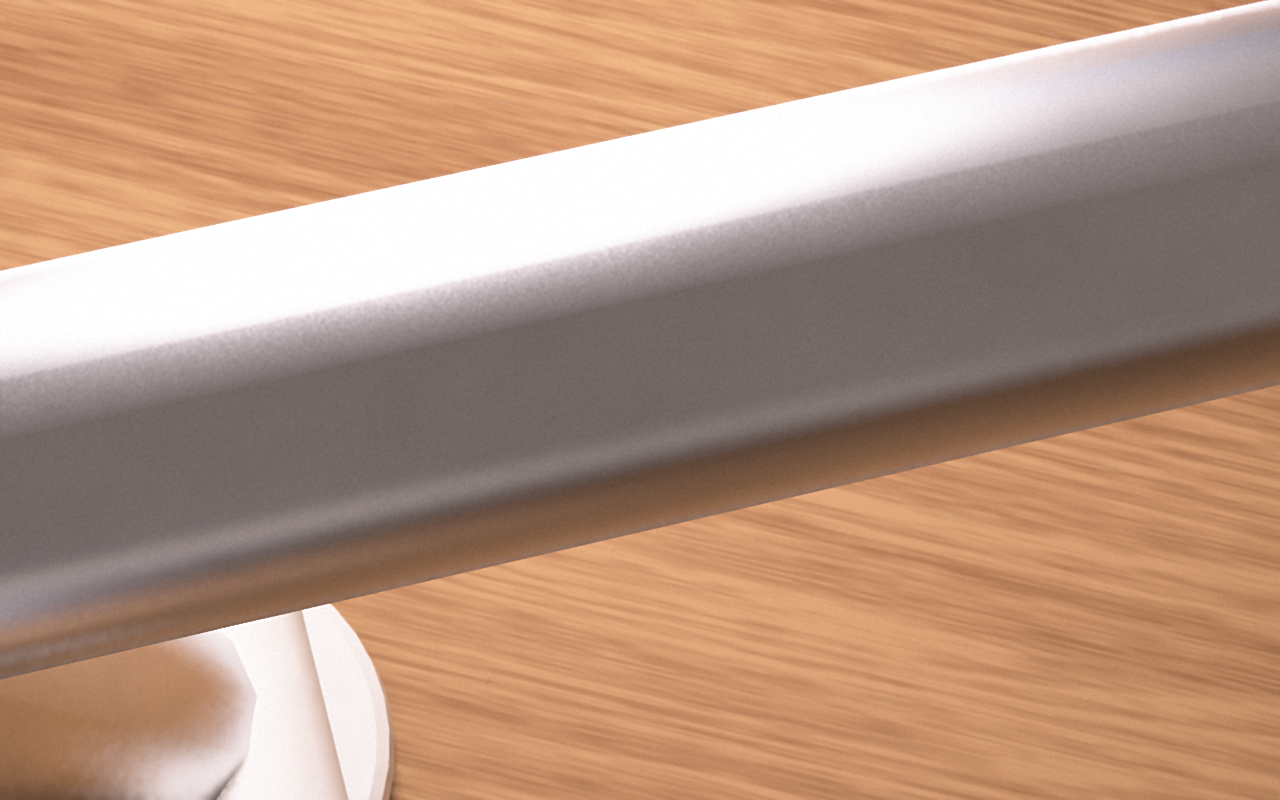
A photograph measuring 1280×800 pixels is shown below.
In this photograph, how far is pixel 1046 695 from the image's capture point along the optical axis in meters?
1.169

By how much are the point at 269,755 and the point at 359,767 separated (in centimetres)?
10.1

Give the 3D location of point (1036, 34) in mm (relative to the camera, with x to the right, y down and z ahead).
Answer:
(144, -133, 1217)

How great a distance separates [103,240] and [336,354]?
586 mm

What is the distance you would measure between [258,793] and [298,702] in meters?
0.036

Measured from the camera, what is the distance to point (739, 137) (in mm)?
662

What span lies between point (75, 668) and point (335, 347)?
0.253m

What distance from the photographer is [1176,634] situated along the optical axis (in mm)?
1173

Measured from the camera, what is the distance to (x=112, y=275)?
0.644 m

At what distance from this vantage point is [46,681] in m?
0.834

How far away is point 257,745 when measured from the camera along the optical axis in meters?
1.028

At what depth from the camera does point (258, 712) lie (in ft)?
3.387

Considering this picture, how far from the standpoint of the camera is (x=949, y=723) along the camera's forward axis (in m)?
1.167

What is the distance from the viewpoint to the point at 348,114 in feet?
3.971

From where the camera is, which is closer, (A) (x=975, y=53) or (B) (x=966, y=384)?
(B) (x=966, y=384)

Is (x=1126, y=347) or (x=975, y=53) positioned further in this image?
(x=975, y=53)

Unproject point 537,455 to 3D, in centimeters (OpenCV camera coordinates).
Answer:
(-2.0, 1.1, 64.1)

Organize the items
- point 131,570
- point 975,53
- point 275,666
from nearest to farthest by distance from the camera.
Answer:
1. point 131,570
2. point 275,666
3. point 975,53

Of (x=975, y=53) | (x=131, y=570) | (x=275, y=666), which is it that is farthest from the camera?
(x=975, y=53)

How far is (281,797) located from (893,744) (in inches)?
9.48

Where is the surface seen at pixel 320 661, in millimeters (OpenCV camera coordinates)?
(-108, 88, 1135)

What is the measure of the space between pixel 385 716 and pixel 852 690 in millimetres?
164
